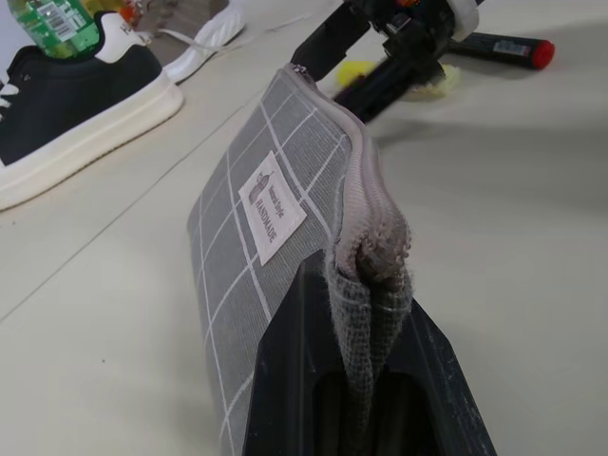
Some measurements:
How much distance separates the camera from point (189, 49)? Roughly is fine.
about 0.49 meters
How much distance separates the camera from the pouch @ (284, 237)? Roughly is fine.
about 0.12 meters
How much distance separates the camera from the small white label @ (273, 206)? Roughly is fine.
about 0.14 meters
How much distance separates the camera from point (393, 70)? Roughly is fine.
about 0.20 meters
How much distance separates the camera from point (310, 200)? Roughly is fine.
about 0.12 meters
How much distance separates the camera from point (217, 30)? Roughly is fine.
about 0.53 meters
